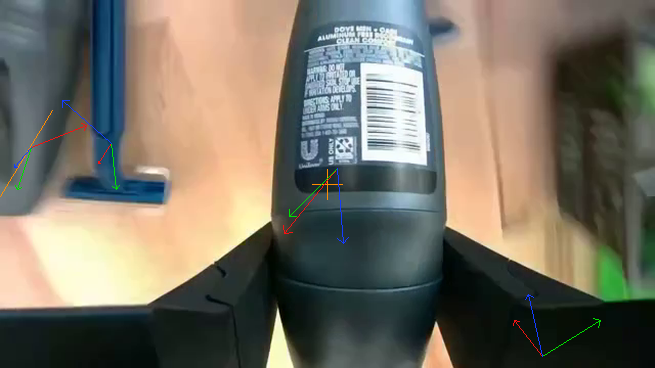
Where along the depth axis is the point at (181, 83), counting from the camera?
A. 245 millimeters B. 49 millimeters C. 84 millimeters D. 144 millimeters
D
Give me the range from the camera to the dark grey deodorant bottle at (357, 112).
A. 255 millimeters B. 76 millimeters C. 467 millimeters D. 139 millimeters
B
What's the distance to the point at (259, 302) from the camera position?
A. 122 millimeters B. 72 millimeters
B
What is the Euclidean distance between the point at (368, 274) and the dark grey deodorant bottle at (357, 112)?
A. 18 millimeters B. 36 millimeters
B
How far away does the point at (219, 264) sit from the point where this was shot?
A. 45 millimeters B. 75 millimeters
B
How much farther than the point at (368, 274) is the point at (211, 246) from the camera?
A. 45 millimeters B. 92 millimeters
B
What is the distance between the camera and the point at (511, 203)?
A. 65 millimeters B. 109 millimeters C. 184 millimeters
C
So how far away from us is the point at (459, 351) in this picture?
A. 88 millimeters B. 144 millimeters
A
